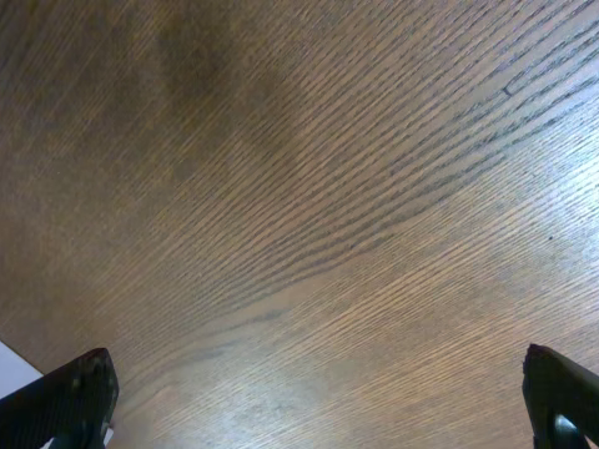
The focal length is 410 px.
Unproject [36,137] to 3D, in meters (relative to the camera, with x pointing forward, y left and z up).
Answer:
(0.199, 0.128, 0.042)

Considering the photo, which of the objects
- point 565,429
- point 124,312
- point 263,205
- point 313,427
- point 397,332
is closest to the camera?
point 565,429

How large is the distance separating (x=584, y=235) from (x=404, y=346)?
0.104m

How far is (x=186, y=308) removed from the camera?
0.236m

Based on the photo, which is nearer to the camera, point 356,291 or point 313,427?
point 356,291

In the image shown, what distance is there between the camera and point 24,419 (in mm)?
68

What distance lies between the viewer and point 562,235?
0.179 metres

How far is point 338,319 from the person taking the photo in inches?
8.71

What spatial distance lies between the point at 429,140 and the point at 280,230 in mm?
81

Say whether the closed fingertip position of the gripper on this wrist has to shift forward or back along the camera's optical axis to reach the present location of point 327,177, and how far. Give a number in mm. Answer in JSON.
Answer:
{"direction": "forward", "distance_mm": 89}

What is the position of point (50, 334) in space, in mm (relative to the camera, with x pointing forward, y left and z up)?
(265, 162, -72)

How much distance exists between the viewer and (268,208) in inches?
7.74

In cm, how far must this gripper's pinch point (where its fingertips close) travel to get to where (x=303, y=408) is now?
18.4

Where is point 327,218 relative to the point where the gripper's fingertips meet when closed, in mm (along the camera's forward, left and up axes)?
(99, -11, 37)

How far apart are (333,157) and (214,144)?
5.5cm

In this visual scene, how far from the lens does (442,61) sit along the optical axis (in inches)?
6.09

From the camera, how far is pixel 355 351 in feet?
0.754

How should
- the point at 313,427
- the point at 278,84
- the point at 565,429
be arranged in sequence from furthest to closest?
the point at 313,427 → the point at 278,84 → the point at 565,429

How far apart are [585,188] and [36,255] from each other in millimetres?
283

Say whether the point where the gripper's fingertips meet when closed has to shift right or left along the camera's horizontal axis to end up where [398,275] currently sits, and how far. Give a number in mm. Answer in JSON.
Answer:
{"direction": "right", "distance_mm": 48}

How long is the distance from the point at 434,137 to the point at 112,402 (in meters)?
0.147

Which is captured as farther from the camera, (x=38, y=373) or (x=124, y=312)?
(x=38, y=373)

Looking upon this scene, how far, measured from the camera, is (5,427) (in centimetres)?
6.5

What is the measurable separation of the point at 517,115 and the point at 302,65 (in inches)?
3.49

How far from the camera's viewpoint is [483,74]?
0.506 feet

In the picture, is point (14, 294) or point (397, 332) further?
point (14, 294)

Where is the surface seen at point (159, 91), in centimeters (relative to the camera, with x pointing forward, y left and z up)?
(17.8, 6.1, 5.8)
